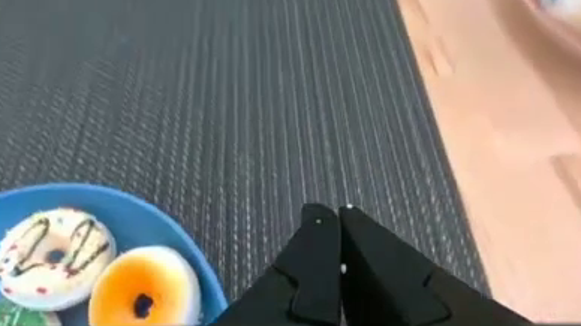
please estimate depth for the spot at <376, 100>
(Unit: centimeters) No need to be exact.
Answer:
It's 28 cm away.
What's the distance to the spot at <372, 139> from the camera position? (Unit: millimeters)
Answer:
About 263 mm.
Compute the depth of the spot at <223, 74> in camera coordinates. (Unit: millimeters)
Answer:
Looks like 305 mm.
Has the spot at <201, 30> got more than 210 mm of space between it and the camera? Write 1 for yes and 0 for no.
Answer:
1
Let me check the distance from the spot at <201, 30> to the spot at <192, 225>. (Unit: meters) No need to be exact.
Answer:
0.15 m or so.
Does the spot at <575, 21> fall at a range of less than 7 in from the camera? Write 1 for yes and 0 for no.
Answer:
0
